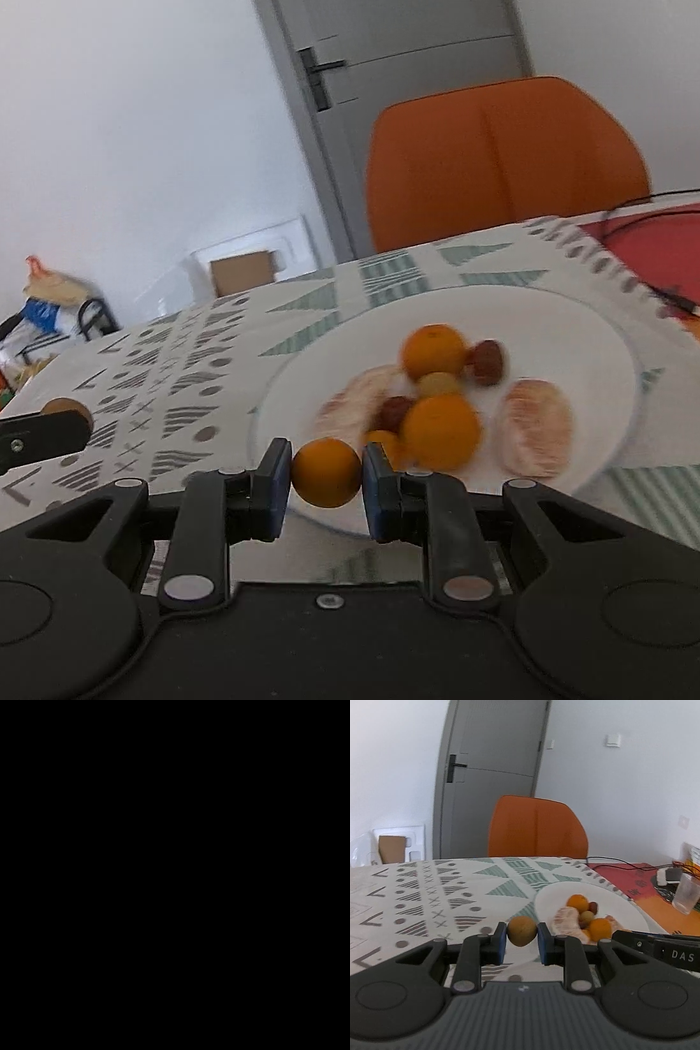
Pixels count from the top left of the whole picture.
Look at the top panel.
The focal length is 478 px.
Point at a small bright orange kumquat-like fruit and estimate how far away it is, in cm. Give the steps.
Pixel: (327, 472)
Edge pixels: (326, 438), (326, 508)
Span in the image = 508 − 438 = 70 px
Real span ≈ 1.9 cm
Distance = focal length × real span / span in the image = 478 × 1.9 / 70 = 13.0 cm
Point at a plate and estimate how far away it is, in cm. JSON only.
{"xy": [297, 388], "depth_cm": 29.0}
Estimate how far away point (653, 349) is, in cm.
24.6
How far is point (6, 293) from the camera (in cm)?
188.4
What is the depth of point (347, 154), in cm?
160.2
